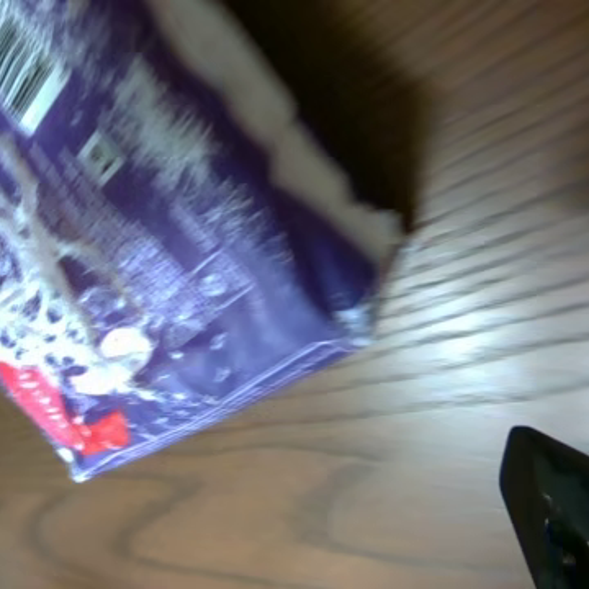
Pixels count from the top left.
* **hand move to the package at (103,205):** left by 2 cm; up by 4 cm; forward by 4 cm
